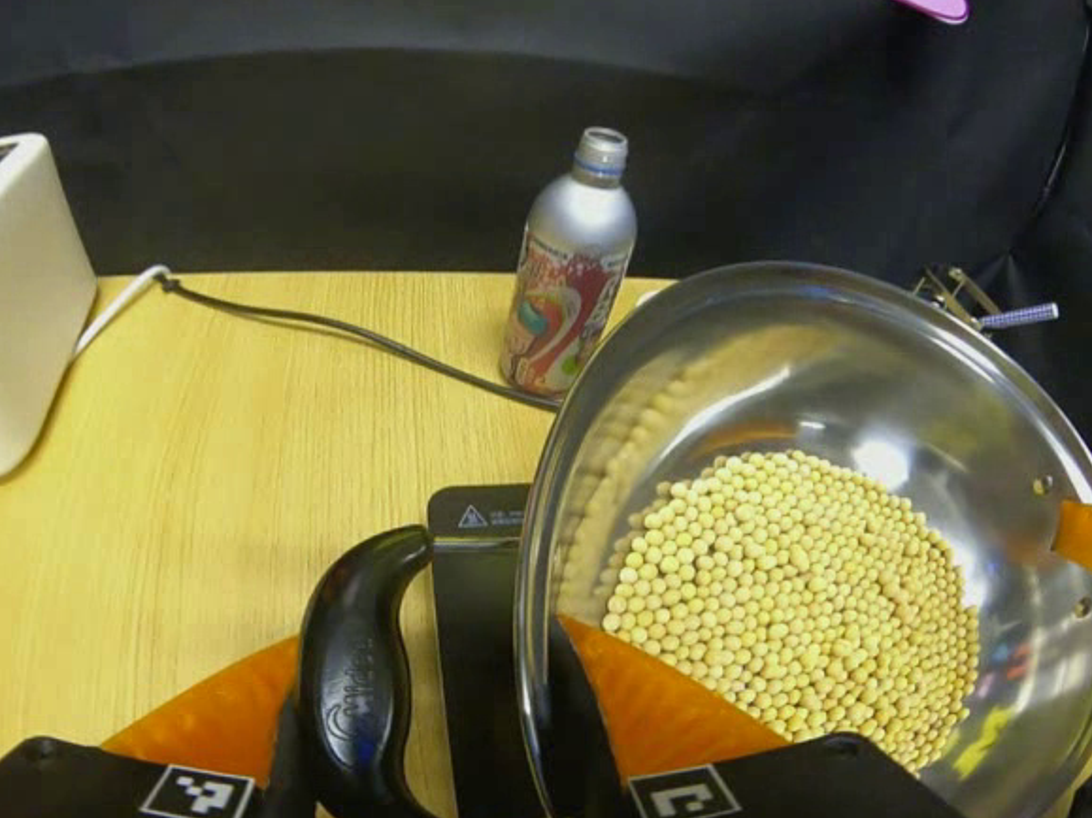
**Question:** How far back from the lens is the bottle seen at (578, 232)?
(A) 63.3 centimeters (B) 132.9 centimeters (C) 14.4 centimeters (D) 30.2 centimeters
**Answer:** D

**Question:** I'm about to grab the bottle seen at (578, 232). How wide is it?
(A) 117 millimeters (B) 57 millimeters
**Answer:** B

